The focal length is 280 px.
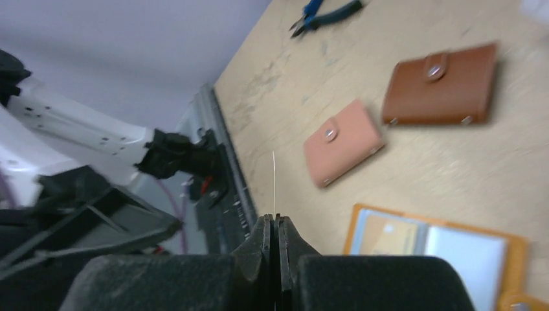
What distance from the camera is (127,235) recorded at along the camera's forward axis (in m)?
0.194

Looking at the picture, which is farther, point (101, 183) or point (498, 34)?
point (101, 183)

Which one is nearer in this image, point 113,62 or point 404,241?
point 404,241

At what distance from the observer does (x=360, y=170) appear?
0.351m

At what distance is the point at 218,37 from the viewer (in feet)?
2.354

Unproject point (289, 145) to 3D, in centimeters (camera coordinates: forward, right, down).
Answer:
(46.4, 1.7, -2.2)

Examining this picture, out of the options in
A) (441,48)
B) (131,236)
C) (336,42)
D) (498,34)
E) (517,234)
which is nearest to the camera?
(131,236)

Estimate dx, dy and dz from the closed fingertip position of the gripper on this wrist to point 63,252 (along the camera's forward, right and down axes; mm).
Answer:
(42, -145, 28)

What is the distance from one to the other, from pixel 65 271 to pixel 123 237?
4.2 centimetres

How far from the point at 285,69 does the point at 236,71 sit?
0.202 m

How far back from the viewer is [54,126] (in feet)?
1.430

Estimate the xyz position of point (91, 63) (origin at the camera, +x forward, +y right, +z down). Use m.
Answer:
(0.675, -0.456, -0.230)

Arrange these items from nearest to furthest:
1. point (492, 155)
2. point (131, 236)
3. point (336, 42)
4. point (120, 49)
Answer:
1. point (131, 236)
2. point (492, 155)
3. point (336, 42)
4. point (120, 49)

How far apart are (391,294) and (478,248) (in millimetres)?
256

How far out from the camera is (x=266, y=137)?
51.8 centimetres

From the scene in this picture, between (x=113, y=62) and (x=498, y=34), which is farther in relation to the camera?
(x=113, y=62)

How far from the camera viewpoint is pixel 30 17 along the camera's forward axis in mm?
580

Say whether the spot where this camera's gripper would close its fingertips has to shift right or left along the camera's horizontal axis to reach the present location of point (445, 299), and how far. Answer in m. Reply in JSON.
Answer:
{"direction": "right", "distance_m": 0.021}

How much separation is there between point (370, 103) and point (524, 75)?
0.512 ft

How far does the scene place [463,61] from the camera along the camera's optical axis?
27.8 cm

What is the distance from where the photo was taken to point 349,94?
40.2 centimetres

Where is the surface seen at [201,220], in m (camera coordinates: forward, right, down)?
(0.589, -0.163, 0.130)

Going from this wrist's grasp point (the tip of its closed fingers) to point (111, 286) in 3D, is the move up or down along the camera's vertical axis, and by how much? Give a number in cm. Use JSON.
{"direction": "up", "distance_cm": 2.1}

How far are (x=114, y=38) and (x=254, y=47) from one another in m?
0.328

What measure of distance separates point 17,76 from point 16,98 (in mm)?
32

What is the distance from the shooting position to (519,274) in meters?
0.210

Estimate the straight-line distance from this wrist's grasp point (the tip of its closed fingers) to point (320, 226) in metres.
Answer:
0.237
